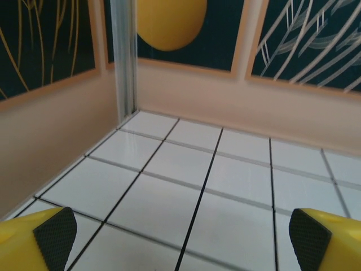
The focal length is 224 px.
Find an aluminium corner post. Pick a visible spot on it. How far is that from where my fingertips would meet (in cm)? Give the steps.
Where the fingertips would meet: pixel (182, 218), depth ≈ 9.4 cm
Aluminium corner post: pixel (125, 56), depth ≈ 49.2 cm
Forward = object depth - fingertip depth = 49.2 - 9.4 = 39.8 cm
Right of the fingertips ≈ -12.2 cm
Down from the fingertips ≈ -21.1 cm
Total distance = sqrt(forward^2 + right^2 + down^2) = sqrt(39.8^2 + (-12.2)^2 + (-21.1)^2) = 46.7 cm
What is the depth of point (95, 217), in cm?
27.1
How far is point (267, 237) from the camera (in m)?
0.266
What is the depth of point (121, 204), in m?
0.292
